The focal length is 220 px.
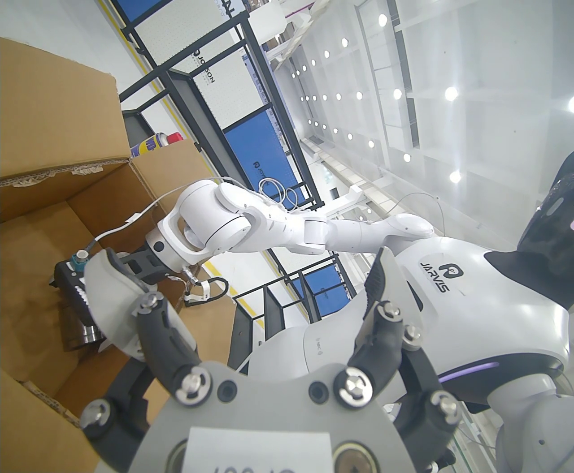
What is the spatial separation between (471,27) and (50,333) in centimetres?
586.7

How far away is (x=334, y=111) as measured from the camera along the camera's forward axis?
687.5cm

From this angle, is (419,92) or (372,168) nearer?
(419,92)

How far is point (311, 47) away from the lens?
614.5 cm

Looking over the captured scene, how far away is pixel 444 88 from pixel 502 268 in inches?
222.35

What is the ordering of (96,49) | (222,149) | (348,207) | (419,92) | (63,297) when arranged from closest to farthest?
(63,297) < (222,149) < (96,49) < (419,92) < (348,207)

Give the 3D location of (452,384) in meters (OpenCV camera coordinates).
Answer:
(0.276, 0.225, 0.310)

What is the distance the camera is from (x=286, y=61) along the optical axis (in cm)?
674.8

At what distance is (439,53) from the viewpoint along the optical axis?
147.35 inches

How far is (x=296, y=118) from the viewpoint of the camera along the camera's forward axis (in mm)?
7237

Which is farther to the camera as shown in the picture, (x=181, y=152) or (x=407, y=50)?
(x=407, y=50)

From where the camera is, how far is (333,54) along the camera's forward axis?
571.1 cm

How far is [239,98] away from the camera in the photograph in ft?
8.081

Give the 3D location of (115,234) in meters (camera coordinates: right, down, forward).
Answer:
(-0.288, -0.011, 0.381)

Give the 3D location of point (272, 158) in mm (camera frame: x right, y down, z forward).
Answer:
(-26, -1071, 2806)

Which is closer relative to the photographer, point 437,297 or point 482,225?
point 437,297

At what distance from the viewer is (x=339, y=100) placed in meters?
6.458

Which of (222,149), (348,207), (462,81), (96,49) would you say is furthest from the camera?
(348,207)

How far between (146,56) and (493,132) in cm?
560.7

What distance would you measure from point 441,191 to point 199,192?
20.813ft

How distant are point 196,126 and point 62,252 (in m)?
0.652

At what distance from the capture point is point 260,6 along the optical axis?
3.887 metres

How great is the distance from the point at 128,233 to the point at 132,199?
0.068 metres
